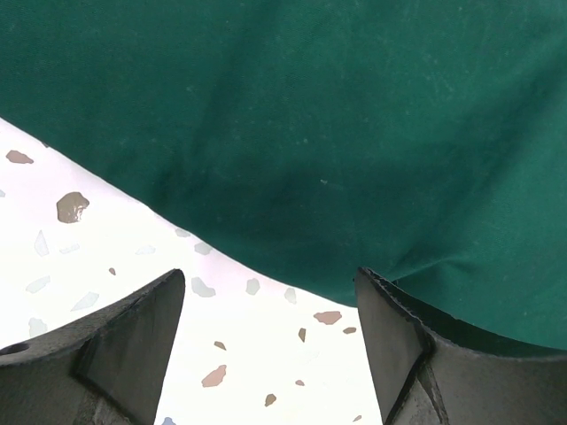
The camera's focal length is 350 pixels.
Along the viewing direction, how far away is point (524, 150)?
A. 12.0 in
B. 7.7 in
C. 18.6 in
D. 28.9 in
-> B
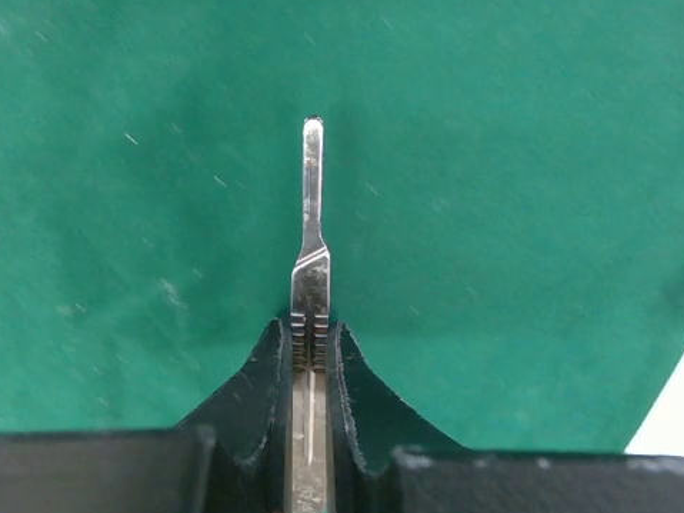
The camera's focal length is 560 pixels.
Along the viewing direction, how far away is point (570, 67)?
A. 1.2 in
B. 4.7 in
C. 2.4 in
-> B
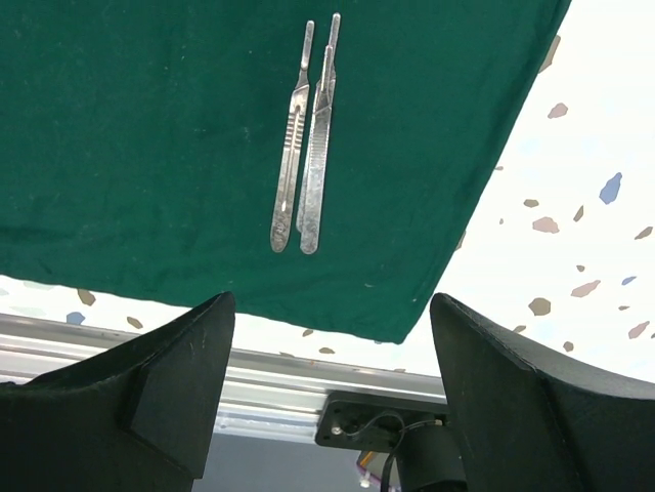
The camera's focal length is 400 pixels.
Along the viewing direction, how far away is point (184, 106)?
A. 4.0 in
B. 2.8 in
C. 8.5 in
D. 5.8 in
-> C
